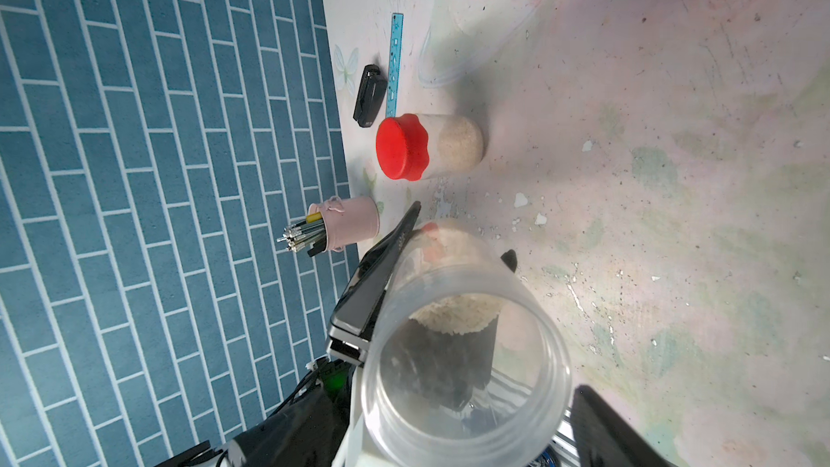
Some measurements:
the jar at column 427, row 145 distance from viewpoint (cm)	35.1
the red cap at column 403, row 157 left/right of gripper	left
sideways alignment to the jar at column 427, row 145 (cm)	left by 2.0
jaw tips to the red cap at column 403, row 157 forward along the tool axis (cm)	27.6
